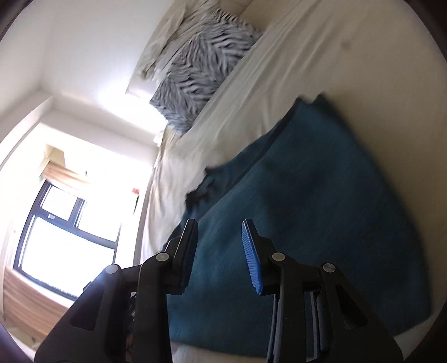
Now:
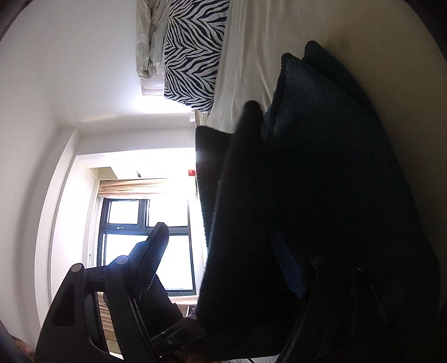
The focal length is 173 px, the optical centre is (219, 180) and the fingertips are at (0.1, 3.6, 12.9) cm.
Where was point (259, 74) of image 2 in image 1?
[262, 110]
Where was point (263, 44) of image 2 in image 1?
[275, 88]
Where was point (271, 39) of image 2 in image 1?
[285, 87]
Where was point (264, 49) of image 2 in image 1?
[275, 92]
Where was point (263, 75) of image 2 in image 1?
[267, 111]
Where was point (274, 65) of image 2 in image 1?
[280, 107]
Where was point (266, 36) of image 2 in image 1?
[281, 83]
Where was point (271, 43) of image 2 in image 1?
[283, 90]
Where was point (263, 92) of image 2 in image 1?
[260, 125]
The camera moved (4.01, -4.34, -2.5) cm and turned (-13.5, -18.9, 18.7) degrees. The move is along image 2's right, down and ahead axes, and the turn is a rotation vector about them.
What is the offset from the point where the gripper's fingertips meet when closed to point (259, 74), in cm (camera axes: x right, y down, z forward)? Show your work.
Same point in image 1: (262, 110)
Lens distortion: too large to triangulate
Depth by eye ≈ 23.1 cm
Right of the camera ≈ 6.3 cm
Down from the camera ≈ -16.7 cm
Offset = (right, down, depth) − fingertips = (6.3, -16.7, 23.1) − (0.1, 3.6, 12.9) = (6.2, -20.3, 10.2) cm
Would closing now pinch that exact spot? no
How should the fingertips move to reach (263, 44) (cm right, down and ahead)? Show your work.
Same point in image 1: (275, 88)
Lens distortion: too large to triangulate
Depth by eye ≈ 19.9 cm
Right of the camera ≈ 6.8 cm
Down from the camera ≈ -21.0 cm
Offset = (right, down, depth) − fingertips = (6.8, -21.0, 19.9) − (0.1, 3.6, 12.9) = (6.7, -24.6, 7.0) cm
Would closing now pinch that exact spot? no
